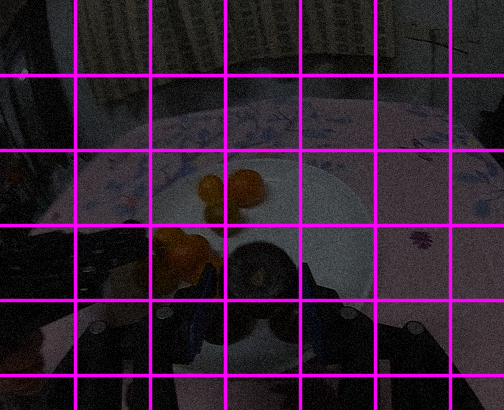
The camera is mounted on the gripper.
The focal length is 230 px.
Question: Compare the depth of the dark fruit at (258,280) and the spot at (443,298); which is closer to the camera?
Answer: The dark fruit at (258,280).

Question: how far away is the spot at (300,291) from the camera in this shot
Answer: 10.4 centimeters.

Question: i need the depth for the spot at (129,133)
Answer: 58.6 centimeters.

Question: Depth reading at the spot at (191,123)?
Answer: 51.9 centimeters.

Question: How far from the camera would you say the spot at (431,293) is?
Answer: 14.3 centimeters.

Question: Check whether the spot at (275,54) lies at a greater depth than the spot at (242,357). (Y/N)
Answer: Y.

